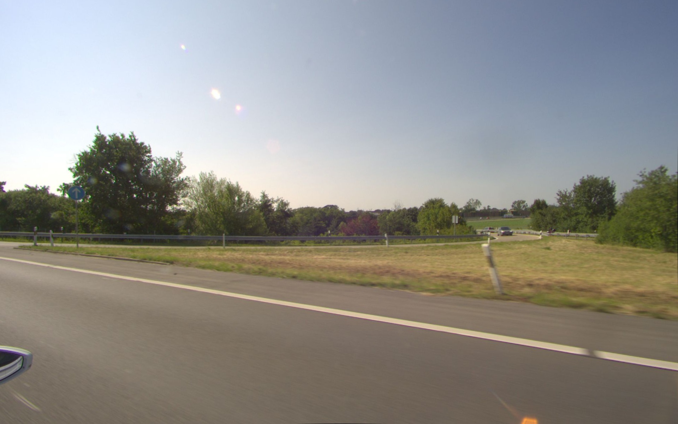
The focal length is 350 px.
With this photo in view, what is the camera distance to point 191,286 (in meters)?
8.04

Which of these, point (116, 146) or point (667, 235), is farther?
point (116, 146)

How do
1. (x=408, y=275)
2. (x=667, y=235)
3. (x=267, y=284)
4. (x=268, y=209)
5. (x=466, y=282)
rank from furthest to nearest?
(x=268, y=209) > (x=667, y=235) > (x=408, y=275) > (x=466, y=282) > (x=267, y=284)

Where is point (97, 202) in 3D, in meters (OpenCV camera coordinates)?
(-22.89, -1.48, 32.79)

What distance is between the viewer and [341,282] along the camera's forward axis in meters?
8.83

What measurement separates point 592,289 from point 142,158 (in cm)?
3444

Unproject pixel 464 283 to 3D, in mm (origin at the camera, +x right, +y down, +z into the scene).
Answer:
(3365, 1672, 9327)

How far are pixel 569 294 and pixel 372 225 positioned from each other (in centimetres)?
3064

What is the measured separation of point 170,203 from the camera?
33128mm

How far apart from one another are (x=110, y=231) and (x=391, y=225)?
53.3m

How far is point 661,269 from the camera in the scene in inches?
667

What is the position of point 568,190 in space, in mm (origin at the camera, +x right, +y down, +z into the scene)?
(45964, -5308, 69743)

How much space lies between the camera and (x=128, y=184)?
30929 millimetres

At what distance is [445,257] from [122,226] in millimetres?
28264

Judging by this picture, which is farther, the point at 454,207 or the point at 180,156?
the point at 454,207

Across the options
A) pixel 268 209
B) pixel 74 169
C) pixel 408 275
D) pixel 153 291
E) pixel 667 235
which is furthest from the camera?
pixel 268 209

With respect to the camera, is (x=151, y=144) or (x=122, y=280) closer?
(x=122, y=280)

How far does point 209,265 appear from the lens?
1142 centimetres

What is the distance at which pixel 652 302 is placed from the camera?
7.28 meters

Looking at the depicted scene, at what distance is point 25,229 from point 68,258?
98.7 feet

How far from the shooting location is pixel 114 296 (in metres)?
6.88

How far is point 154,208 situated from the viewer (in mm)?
32045

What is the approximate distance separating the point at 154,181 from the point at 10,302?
93.4 feet
